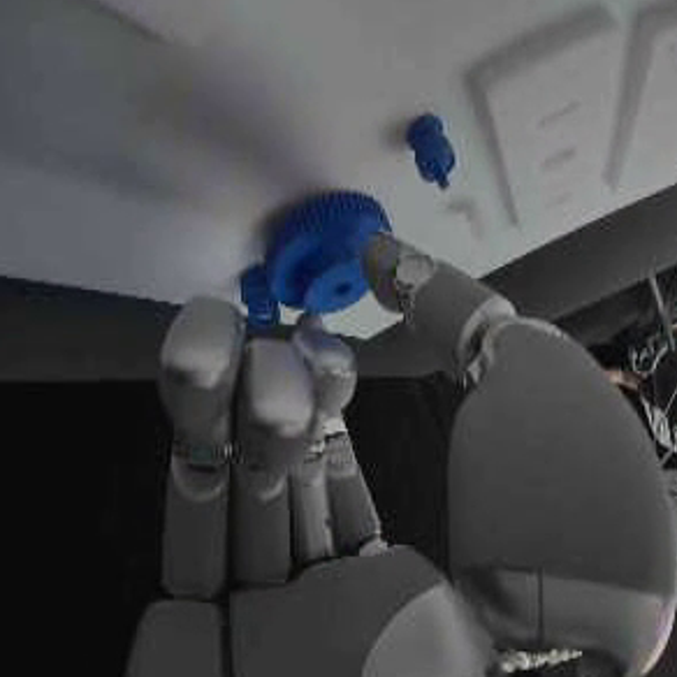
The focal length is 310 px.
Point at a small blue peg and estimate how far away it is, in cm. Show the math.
Location: (434, 147)
Edge pixels: (418, 117), (445, 189)
Apparent size = √((445 − 418)² + (189 − 117)²) = 77 px
Physical size ≈ 2.3 cm
Depth = focal length × physical size ÷ apparent size = 310 × 2.3 ÷ 77 = 9.3 cm
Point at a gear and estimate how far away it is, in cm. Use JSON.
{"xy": [321, 249], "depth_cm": 12.2}
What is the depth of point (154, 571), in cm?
37.0
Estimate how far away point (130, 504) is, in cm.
37.4
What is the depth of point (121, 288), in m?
0.114
